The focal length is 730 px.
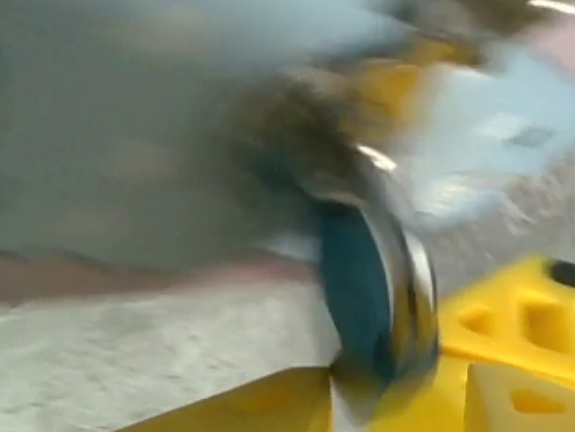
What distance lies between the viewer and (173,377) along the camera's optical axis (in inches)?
9.05

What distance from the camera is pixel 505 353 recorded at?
0.336 feet

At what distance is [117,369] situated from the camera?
212 mm

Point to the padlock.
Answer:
(373, 288)

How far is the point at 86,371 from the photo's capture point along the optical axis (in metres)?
0.203

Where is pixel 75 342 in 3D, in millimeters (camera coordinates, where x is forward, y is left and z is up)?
(198, 54, -32)

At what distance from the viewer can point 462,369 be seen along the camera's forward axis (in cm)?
9.8

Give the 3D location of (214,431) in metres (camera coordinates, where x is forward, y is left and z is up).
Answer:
(0.077, 0.007, -0.021)

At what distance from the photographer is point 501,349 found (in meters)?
0.103

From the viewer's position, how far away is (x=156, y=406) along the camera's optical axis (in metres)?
0.226

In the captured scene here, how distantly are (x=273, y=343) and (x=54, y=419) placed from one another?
0.282 feet

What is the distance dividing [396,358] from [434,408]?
19 mm

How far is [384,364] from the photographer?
0.082 metres
